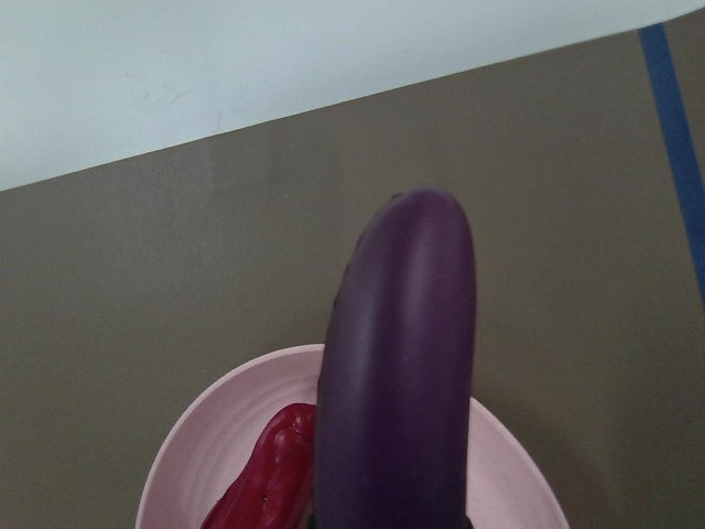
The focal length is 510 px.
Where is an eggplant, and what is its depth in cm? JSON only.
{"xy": [390, 445], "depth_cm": 11.9}
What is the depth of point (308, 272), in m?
0.268
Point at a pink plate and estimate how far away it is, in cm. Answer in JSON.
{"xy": [206, 449], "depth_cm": 25.5}
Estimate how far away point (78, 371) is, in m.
0.309
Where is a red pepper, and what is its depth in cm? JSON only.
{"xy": [268, 496], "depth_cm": 22.3}
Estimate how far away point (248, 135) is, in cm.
29.0
